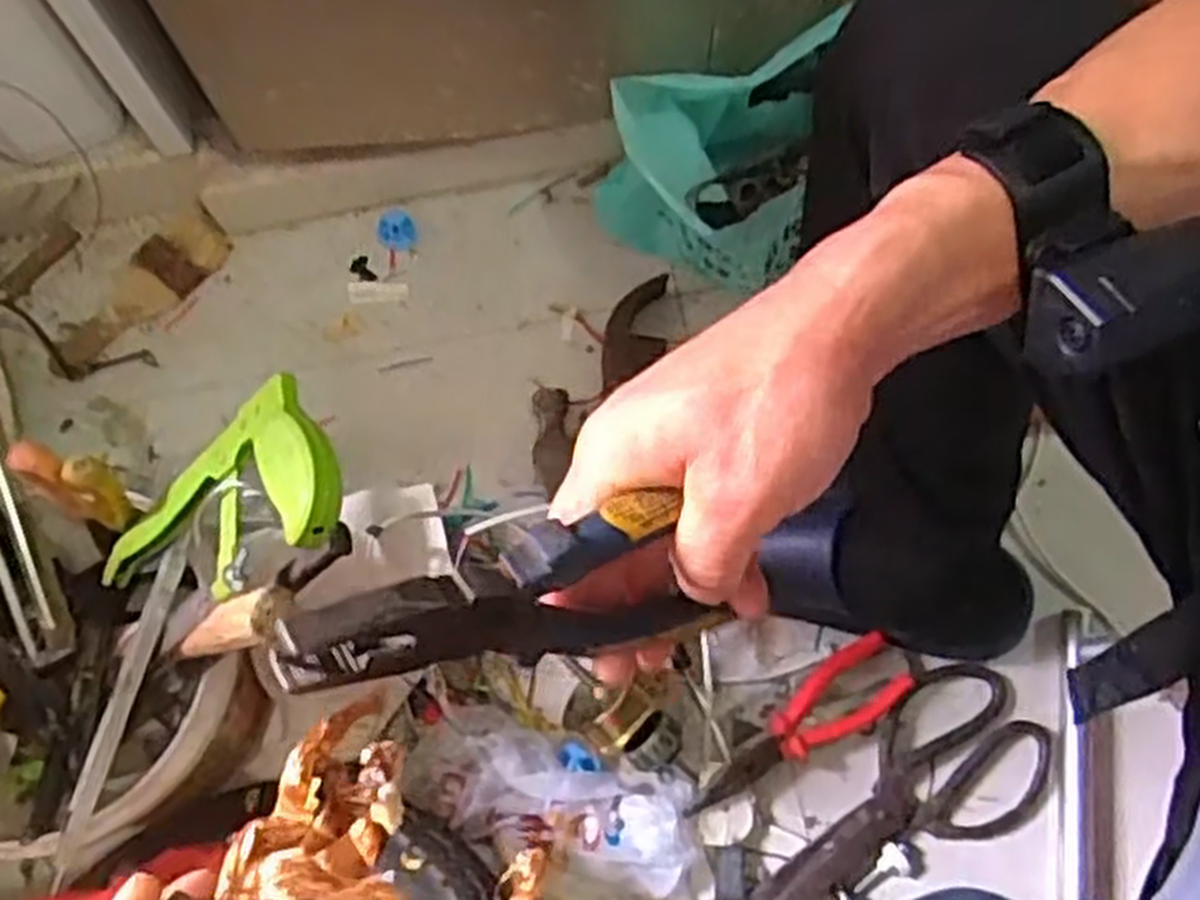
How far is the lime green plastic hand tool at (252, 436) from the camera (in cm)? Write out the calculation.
Edge pixels: (296, 380), (106, 584)
Physical span across the view ~ 16.5 cm
Span in the image = sqrt((296 - 106)**2 + (584 - 380)**2) = 279 px
Focal length ~ 1050 px
Distance from the camera = focal length * physical span / span in the image = 1050 * 16.5 / 279 = 62.1 cm
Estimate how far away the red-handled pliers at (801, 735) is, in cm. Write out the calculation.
Edge pixels: (686, 814), (917, 669)
Physical span across the view ~ 19.6 cm
Span in the image = sqrt((917 - 686)**2 + (814 - 669)**2) = 273 px
Distance from the camera = focal length * physical span / span in the image = 1050 * 19.6 / 273 = 75.4 cm
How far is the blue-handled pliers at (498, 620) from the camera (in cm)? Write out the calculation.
Edge pixels: (273, 672), (727, 611)
Physical span across the view ~ 14.2 cm
Span in the image = sqrt((727 - 273)**2 + (672 - 611)**2) = 458 px
Distance from the camera = focal length * physical span / span in the image = 1050 * 14.2 / 458 = 32.6 cm
